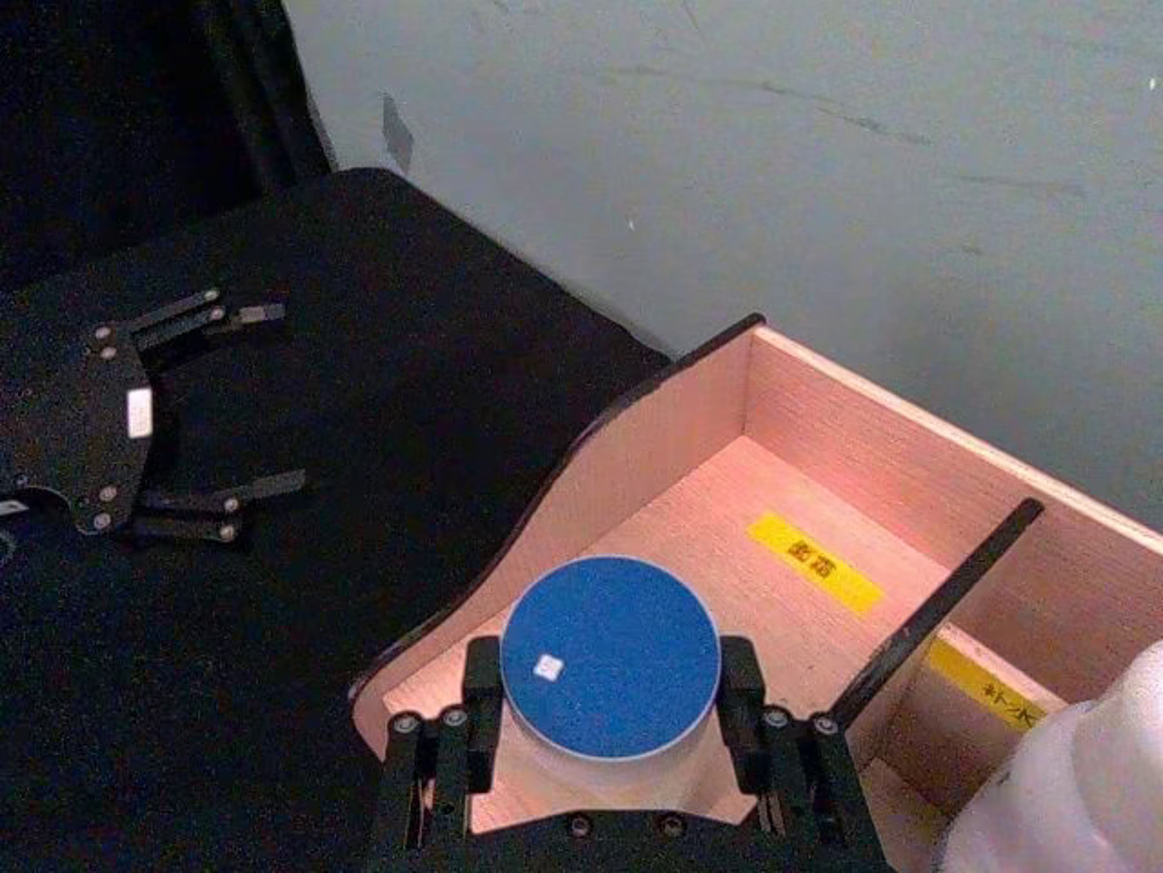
1. Can the hand, opened 20 millimetres, get around the blue lid?
a: Yes
b: No
b
2. Let me check the distance from the blue lid at [607, 655] to the dark divider at [936, 608].
a: 89 millimetres
b: 63 millimetres
a
3. Give the depth of the blue lid relative to the camera.
a: 86 millimetres
b: 267 millimetres
c: 152 millimetres
d: 49 millimetres
c
